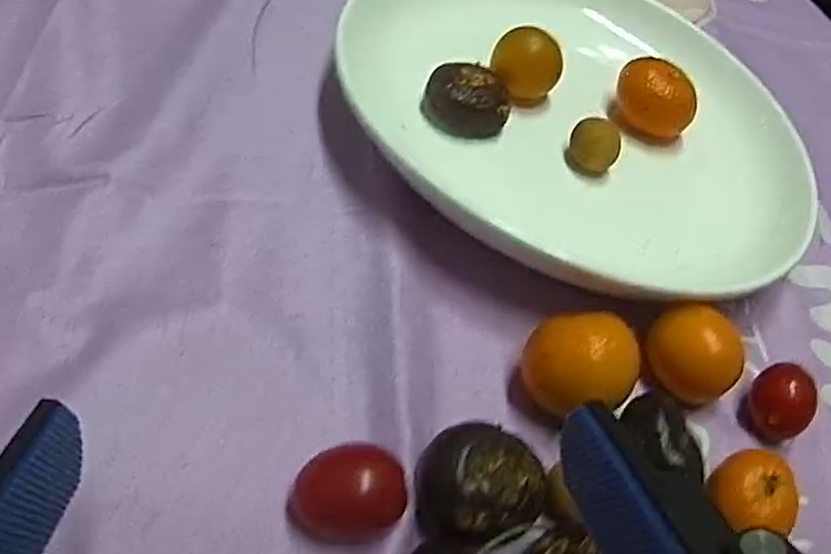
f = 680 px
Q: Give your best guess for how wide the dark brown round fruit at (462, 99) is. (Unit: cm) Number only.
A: 3.9
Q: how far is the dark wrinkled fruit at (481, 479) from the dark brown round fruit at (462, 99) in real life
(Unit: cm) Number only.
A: 17.2
